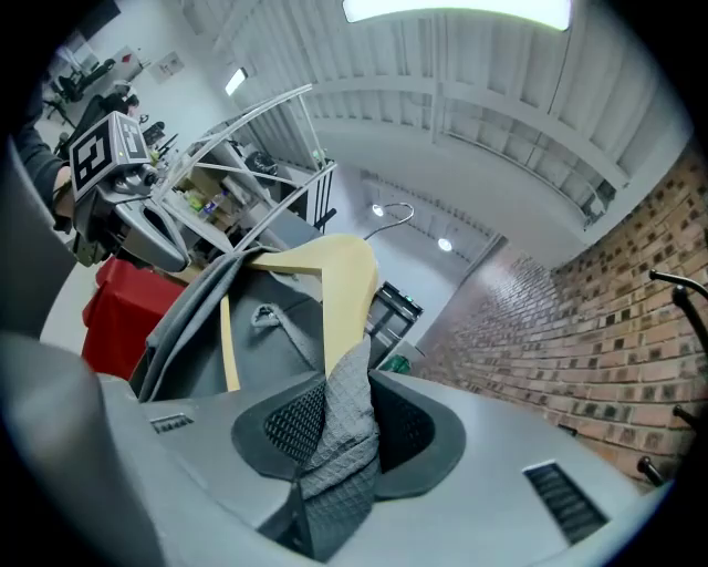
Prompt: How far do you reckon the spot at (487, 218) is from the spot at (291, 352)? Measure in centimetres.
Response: 207.4 cm

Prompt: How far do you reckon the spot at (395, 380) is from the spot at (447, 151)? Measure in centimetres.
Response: 197.5 cm

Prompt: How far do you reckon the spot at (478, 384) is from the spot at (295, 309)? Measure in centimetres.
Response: 175.1 cm

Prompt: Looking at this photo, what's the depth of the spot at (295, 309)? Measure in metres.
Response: 0.143 m

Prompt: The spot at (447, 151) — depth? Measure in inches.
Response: 49.2 in

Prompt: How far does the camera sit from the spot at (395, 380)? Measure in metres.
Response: 0.080 m

